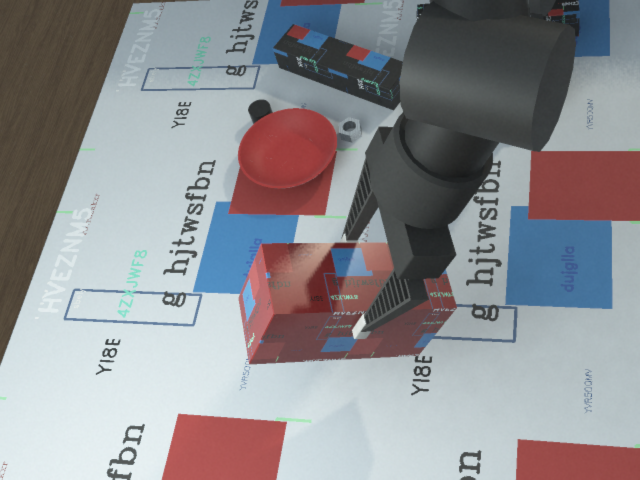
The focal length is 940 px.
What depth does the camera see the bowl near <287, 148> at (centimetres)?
114.0cm, roughly.
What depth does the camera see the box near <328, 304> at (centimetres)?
77.7cm, roughly.
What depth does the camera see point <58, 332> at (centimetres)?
106.3cm, roughly.
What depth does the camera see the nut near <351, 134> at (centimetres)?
112.0cm, roughly.
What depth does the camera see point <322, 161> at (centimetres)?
111.2cm, roughly.
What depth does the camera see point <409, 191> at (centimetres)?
64.6cm, roughly.
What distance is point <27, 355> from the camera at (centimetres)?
I'd estimate 105.4cm.
